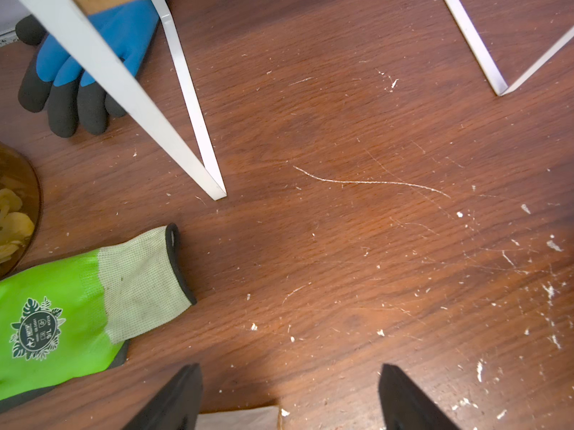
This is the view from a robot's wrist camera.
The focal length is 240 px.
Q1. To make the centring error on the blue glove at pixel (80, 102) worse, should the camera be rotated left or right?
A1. Right.

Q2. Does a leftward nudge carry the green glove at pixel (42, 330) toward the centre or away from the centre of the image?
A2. Away from the centre.

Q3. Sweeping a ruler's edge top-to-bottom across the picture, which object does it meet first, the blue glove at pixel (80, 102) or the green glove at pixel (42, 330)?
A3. The blue glove.

